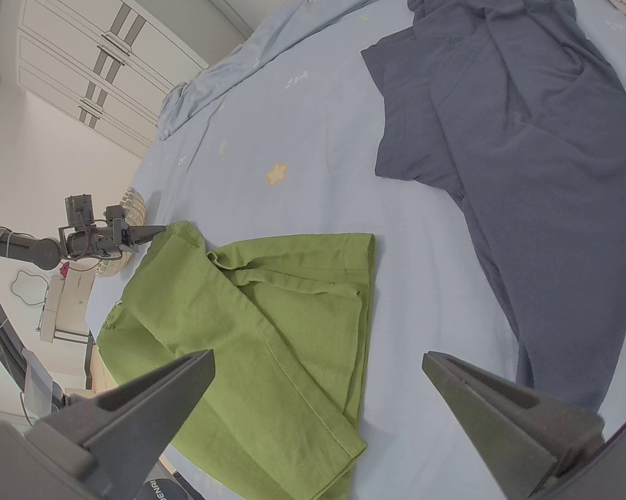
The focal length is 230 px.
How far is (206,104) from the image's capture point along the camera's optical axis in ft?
2.220

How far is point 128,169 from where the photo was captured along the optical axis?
1885 mm

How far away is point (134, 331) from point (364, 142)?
45.3cm

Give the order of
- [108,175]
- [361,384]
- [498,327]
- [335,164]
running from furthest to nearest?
[108,175], [335,164], [361,384], [498,327]

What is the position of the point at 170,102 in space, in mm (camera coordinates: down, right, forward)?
(-749, -729, 919)

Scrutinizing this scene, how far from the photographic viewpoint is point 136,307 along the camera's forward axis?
27.2 centimetres

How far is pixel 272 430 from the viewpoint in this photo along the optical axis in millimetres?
142

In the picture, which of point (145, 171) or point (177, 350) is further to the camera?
point (145, 171)

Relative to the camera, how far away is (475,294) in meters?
0.128

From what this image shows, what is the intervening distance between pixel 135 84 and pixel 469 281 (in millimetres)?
1964

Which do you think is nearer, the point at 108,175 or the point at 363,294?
the point at 363,294

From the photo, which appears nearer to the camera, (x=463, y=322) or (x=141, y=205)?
(x=463, y=322)

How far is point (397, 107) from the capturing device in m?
0.213

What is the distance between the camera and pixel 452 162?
155 millimetres

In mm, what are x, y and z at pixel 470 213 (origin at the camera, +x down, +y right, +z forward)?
(-25, 110, 138)

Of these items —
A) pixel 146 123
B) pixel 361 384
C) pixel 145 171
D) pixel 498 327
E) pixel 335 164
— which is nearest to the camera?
pixel 498 327

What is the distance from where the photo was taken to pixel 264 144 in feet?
1.098

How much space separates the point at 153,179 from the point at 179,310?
2.271 ft

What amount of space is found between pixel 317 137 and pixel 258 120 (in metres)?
0.185

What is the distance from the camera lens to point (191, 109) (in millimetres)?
715

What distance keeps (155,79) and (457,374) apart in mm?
1846

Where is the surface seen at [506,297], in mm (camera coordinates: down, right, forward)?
(30, 117, 112)

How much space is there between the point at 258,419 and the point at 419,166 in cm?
24.1
